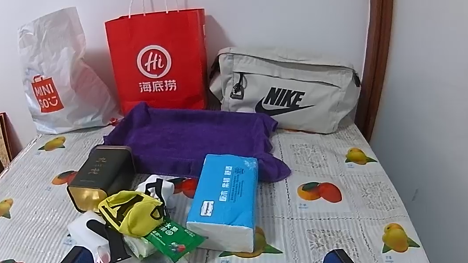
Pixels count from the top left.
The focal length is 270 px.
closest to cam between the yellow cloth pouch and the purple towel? the yellow cloth pouch
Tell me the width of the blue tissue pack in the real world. 8.6 cm
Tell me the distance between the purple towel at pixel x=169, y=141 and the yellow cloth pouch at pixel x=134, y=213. 29.6 cm
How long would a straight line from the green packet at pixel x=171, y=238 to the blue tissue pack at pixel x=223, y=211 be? 7.7 cm
